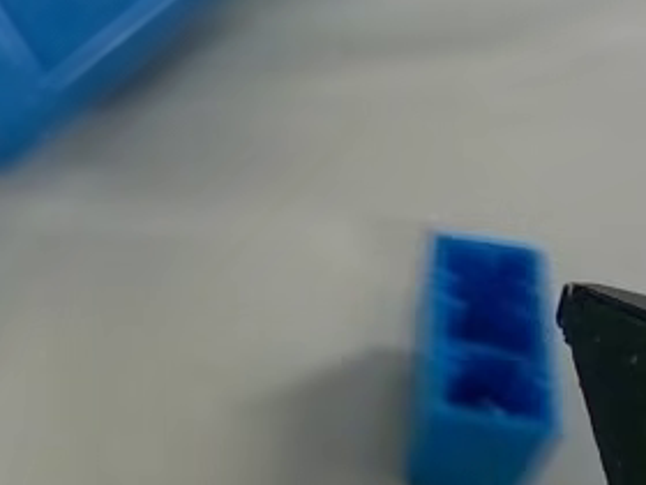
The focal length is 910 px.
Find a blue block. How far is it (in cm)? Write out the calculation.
Position in the image: (483, 375)
Endpoints: (419, 364), (552, 374)
Apparent size = sqrt((552 - 419)^2 + (374 - 364)^2) = 133 px
Physical size: about 1.7 cm
Depth = focal length * physical size / apparent size = 910 * 1.7 / 133 = 11.6 cm
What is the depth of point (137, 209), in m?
0.176
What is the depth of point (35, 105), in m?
0.145
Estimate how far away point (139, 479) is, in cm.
13.3
